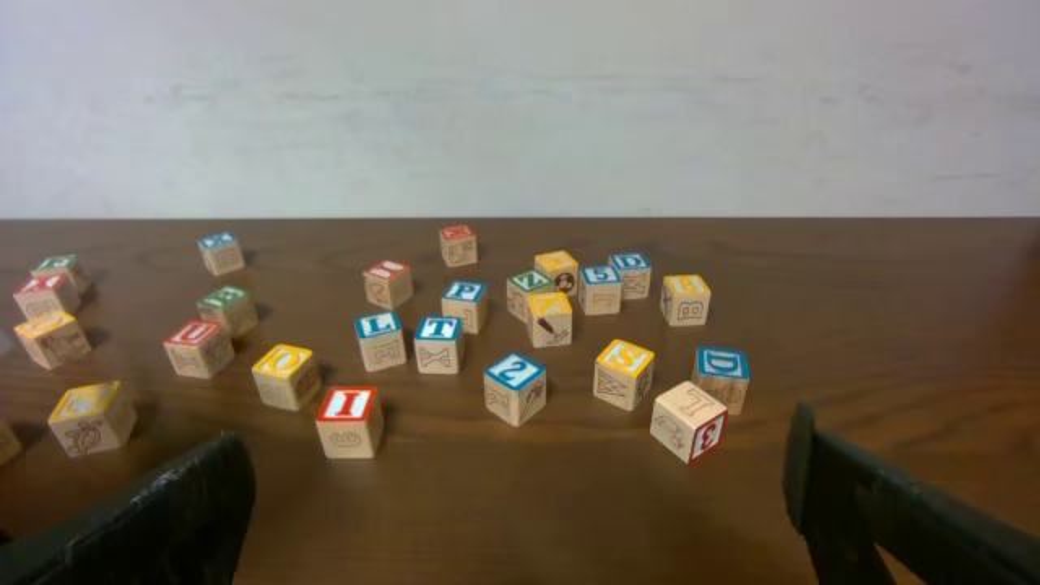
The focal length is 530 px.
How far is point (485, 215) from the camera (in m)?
0.630
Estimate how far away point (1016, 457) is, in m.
0.311
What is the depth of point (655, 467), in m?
0.308
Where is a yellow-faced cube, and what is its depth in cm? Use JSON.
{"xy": [91, 420], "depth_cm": 31.0}
